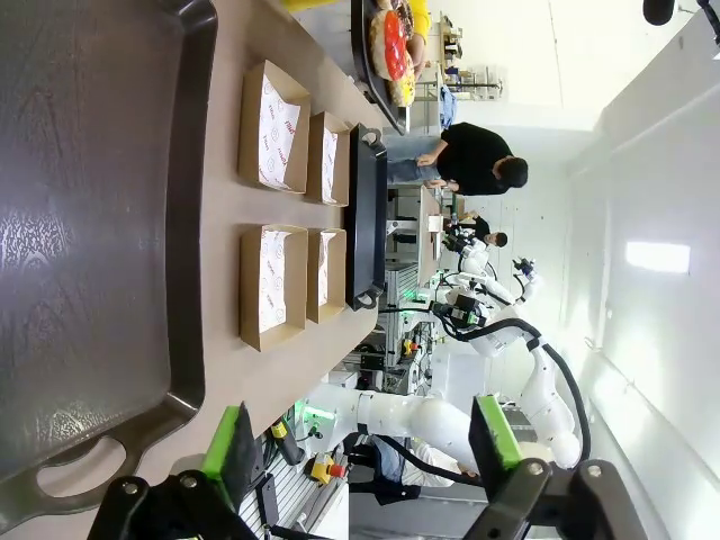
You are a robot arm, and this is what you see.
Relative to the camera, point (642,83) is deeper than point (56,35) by 2.3 m.
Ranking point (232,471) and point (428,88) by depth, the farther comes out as point (428,88).
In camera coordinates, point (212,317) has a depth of 0.4 m.
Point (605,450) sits 2.9 m from the camera.
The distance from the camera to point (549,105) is 3.6 m.
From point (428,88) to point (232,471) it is 3.6 m.
